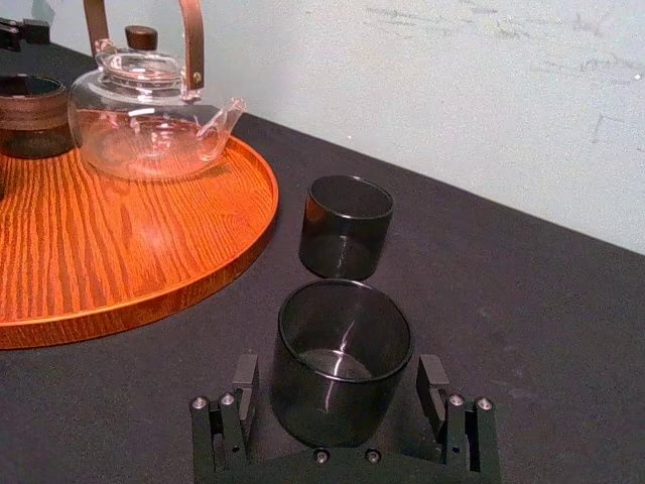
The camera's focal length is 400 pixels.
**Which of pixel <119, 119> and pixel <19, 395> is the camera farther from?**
Pixel <119, 119>

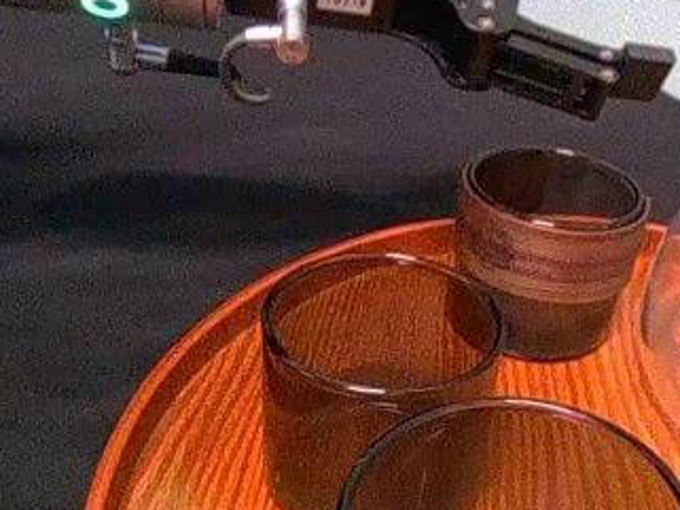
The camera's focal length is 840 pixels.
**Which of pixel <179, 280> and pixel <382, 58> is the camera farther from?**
Pixel <382, 58>

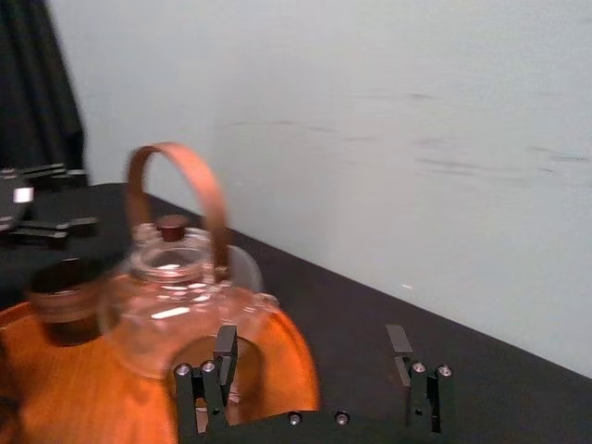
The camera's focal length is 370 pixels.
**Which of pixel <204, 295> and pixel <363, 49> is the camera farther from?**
Pixel <363, 49>

